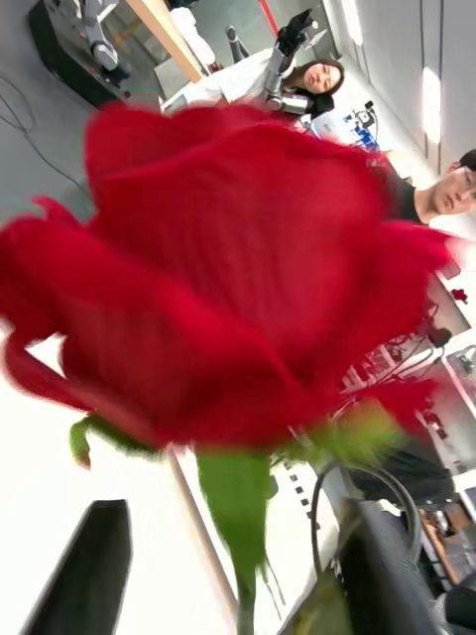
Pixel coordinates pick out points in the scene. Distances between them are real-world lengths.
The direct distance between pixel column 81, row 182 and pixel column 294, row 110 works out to 51.6 in.
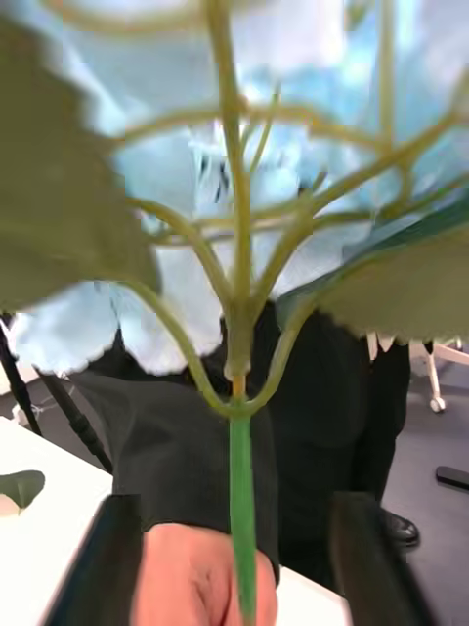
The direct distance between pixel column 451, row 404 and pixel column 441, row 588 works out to 35.4 in.
